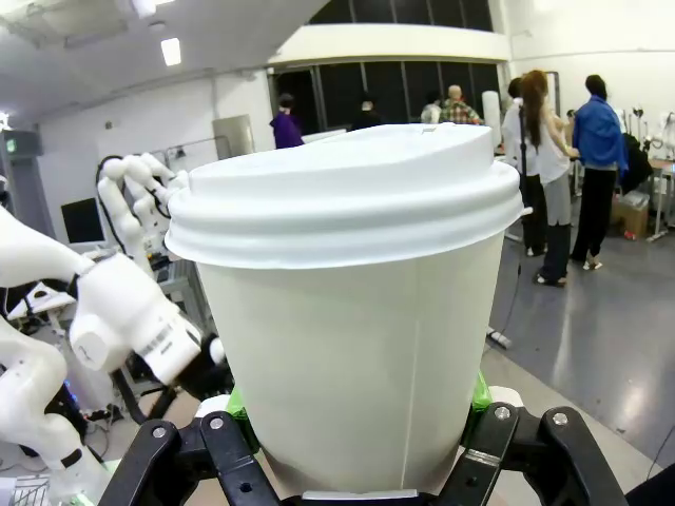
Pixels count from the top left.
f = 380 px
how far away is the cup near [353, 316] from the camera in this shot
Around 0.2 ft
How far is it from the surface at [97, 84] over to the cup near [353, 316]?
Around 18.5 ft
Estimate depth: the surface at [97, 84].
Around 13.3 ft
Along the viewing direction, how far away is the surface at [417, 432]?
Around 0.3 ft
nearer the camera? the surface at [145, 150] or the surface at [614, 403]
The surface at [614, 403]
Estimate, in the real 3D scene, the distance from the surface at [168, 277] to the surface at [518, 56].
Around 24.6 ft
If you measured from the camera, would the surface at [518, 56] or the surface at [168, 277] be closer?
The surface at [168, 277]
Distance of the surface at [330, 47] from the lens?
Around 18.8 ft
